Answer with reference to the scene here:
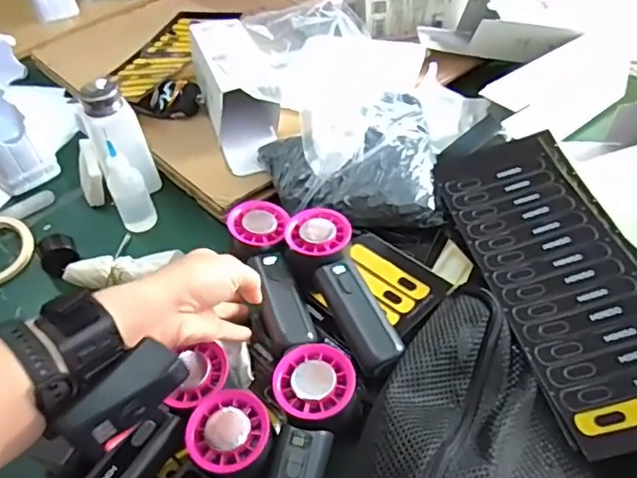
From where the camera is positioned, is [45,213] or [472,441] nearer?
[472,441]

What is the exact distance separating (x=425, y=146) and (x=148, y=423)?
37.6 centimetres

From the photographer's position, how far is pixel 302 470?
36.5 centimetres

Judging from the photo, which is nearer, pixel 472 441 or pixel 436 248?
pixel 472 441

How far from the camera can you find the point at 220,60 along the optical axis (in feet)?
2.191

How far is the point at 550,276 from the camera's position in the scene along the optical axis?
1.524 ft

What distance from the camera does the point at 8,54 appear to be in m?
0.841

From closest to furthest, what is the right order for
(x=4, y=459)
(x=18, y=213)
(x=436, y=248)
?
(x=4, y=459) → (x=436, y=248) → (x=18, y=213)

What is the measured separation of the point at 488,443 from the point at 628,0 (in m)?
0.699

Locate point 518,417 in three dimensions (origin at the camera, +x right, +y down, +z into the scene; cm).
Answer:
(13.6, 12.1, 38.4)

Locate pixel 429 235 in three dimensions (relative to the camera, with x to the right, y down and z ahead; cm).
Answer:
(10.6, -0.2, 55.1)

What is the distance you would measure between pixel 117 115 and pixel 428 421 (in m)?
0.428

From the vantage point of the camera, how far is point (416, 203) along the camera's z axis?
0.548m

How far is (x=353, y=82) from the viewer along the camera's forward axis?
69.2cm

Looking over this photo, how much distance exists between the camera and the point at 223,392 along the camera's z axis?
0.396m

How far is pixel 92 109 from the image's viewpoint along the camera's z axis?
56.3cm

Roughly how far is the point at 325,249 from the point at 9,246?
36.0 centimetres

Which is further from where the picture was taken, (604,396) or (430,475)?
(604,396)

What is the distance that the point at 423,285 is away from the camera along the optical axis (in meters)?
0.506

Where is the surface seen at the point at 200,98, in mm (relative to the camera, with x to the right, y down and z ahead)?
(-143, -166, 690)

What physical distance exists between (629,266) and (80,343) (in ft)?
1.318

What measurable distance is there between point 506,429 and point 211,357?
213 millimetres

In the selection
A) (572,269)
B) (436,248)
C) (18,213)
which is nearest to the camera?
(572,269)
